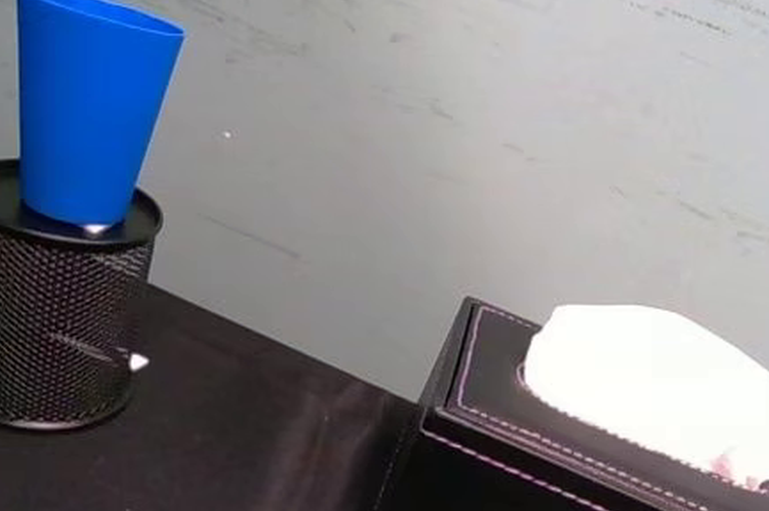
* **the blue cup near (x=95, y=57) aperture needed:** 5.1 cm
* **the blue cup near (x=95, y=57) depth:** 24.7 cm
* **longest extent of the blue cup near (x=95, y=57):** 9.4 cm
